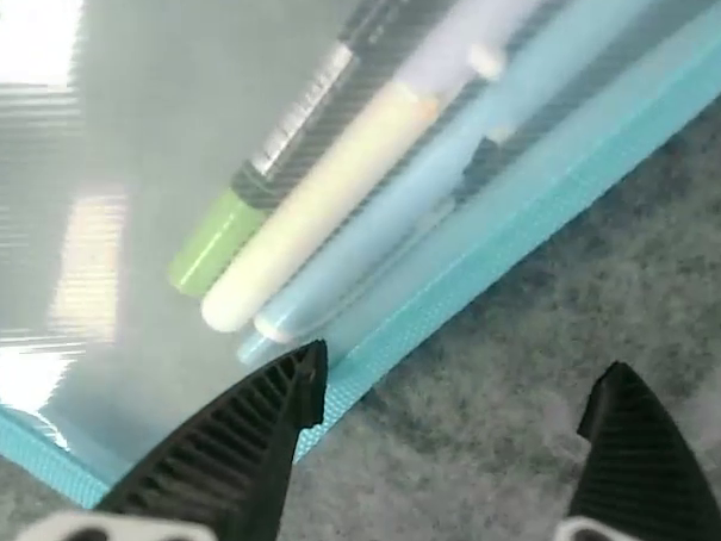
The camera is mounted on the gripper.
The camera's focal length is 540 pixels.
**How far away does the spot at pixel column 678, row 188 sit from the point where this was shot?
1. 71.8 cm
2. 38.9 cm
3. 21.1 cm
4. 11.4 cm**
4

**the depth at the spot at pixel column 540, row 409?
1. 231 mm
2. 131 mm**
2

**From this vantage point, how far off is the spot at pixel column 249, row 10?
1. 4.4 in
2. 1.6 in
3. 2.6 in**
1

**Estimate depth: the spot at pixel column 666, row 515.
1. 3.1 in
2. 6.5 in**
1

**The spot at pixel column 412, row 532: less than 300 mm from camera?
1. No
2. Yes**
2

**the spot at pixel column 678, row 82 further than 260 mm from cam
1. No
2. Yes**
1

